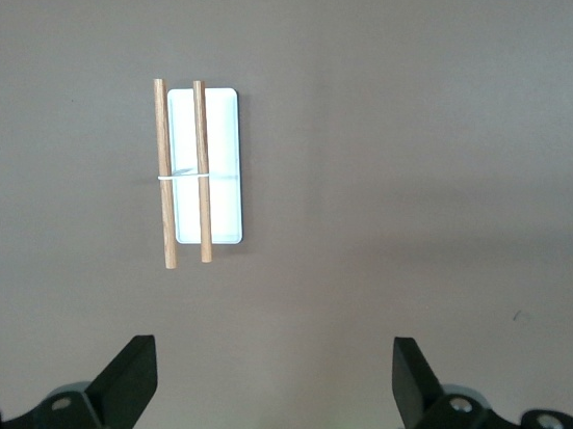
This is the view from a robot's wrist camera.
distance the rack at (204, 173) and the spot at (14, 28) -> about 0.388 m
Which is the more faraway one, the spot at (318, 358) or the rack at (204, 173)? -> the spot at (318, 358)
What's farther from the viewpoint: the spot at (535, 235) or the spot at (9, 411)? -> the spot at (9, 411)
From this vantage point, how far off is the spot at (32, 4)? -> about 0.617 m
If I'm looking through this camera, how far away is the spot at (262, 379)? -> about 0.696 m
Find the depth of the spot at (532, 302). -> about 0.640 m
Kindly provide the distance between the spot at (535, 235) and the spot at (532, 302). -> about 0.113 m
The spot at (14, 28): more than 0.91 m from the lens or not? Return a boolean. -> false
